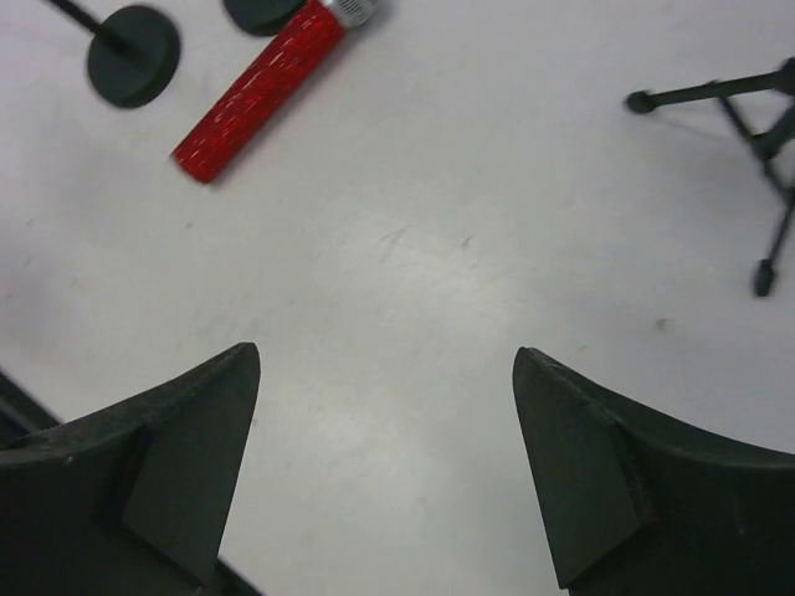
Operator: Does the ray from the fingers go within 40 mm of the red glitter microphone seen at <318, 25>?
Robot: No
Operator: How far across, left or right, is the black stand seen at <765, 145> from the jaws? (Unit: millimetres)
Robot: Right: 229 mm
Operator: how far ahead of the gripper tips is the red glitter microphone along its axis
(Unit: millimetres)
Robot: 340 mm
